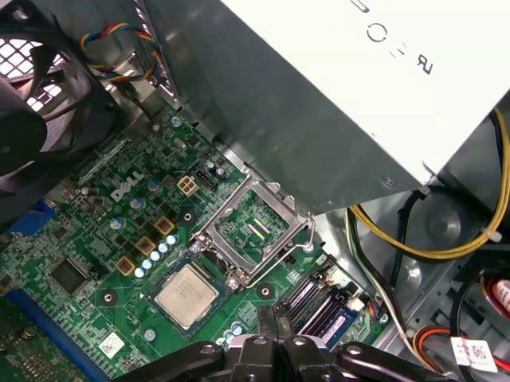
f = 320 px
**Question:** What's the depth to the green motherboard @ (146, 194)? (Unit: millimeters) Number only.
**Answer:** 223

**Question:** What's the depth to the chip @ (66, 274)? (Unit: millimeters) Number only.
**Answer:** 210

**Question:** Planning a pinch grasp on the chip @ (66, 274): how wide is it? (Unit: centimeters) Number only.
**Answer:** 2.1

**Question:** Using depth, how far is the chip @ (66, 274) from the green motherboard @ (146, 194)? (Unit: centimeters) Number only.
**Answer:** 7.4

